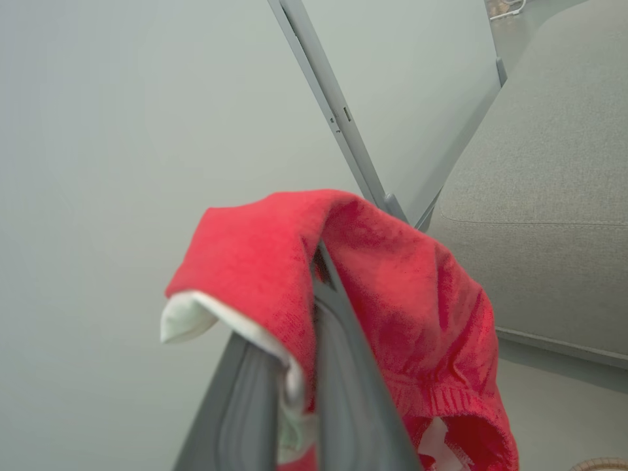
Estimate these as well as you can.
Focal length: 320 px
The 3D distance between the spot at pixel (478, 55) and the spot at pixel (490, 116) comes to 0.68 meters.
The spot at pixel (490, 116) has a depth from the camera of 0.72 meters.
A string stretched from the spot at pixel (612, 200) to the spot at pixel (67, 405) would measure 0.76 meters.
